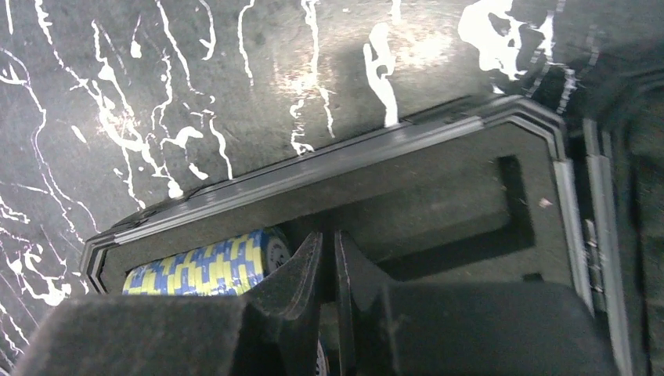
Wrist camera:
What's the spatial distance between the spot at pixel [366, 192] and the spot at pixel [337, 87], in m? Approx. 0.067 meters
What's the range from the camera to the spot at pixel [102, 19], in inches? Approx. 6.5 inches
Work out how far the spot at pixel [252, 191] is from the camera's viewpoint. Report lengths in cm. Approx. 13.6 centimeters
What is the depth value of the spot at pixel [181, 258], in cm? Approx. 14.1 centimeters
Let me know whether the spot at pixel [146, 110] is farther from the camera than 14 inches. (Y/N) N
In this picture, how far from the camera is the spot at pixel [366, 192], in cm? Approx. 12.7 centimeters
